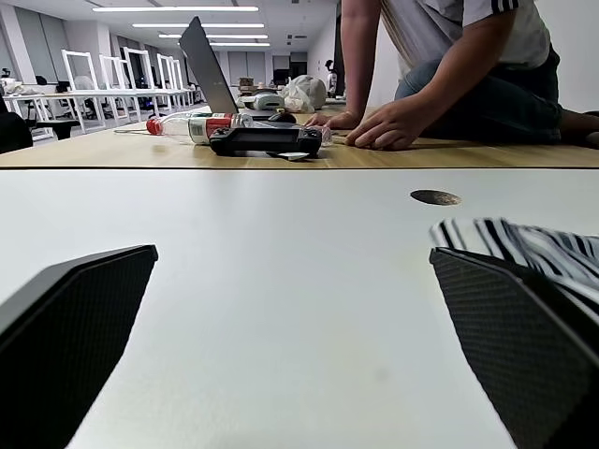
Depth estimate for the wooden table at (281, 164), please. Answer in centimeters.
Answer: 46.0 centimeters
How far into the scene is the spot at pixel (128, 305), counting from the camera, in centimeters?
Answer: 8.1 centimeters
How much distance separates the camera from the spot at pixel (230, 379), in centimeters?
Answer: 12.3 centimeters
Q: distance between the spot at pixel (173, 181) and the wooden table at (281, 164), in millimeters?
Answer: 169 millimeters
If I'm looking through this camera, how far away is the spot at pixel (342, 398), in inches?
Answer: 4.5 inches
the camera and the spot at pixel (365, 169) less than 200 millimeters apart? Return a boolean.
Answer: false
